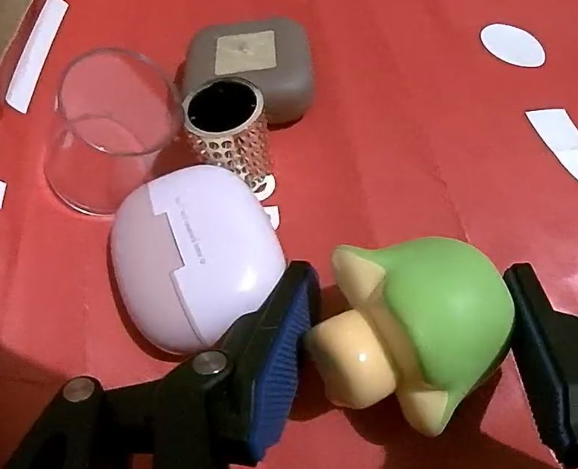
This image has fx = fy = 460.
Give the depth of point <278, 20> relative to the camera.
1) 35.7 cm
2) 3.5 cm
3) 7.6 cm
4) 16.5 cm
4
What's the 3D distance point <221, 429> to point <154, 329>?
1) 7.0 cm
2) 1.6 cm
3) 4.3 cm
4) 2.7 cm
3
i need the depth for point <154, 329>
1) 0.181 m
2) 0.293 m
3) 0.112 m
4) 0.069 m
3
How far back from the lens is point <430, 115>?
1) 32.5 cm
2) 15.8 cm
2
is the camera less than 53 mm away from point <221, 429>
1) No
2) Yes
1
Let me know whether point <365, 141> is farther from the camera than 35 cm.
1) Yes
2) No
2
